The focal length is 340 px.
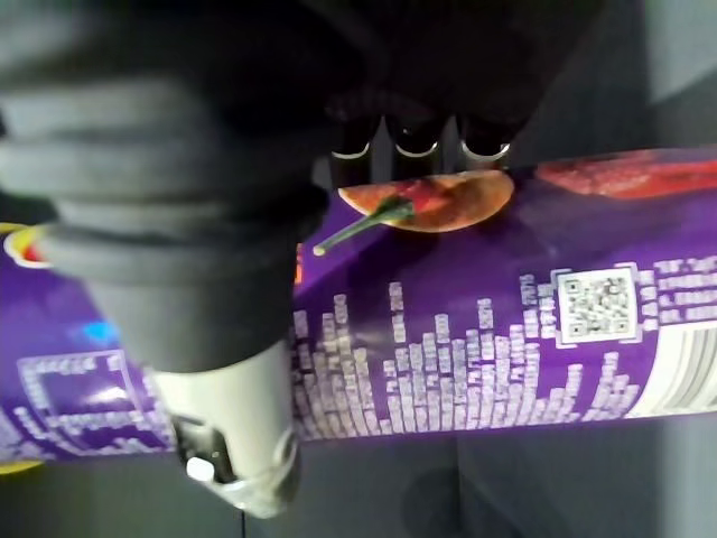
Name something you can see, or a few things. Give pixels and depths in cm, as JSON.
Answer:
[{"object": "purple can", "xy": [483, 326], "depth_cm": 7.9}]

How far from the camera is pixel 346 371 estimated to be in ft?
0.271

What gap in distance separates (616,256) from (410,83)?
0.061m

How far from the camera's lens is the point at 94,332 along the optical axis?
3.20 inches

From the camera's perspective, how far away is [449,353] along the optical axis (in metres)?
0.080

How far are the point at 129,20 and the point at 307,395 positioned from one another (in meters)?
0.077

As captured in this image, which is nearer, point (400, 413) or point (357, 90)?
point (357, 90)

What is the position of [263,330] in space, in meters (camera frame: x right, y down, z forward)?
(-0.015, 0.009, 0.060)

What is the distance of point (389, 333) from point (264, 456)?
0.124ft

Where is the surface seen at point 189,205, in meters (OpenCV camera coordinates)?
(-0.021, -0.010, 0.045)

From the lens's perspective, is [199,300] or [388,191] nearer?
[199,300]

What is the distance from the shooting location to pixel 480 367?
81mm

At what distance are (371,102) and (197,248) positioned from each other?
0.050m

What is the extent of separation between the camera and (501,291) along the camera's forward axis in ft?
0.256

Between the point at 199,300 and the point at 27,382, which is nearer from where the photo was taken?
the point at 199,300

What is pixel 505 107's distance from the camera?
81 mm

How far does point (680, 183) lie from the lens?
0.270ft

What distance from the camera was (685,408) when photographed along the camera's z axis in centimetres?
8.9
